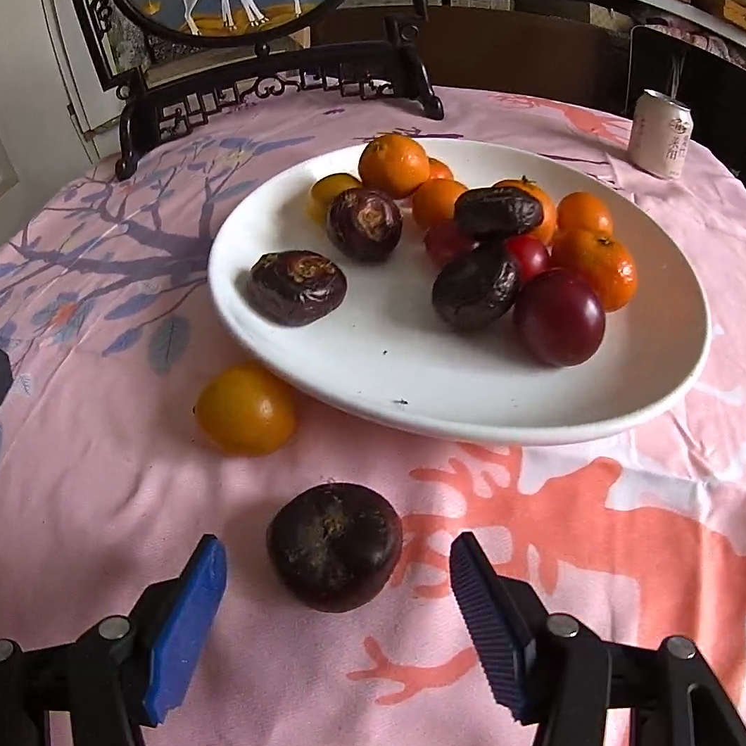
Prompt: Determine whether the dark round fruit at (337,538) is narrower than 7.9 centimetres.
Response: yep

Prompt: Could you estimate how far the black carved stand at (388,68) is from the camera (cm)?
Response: 39.4 centimetres

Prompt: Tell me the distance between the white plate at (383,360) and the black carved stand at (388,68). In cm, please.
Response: 47.4 centimetres

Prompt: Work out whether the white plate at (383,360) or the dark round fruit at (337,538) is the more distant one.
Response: the white plate

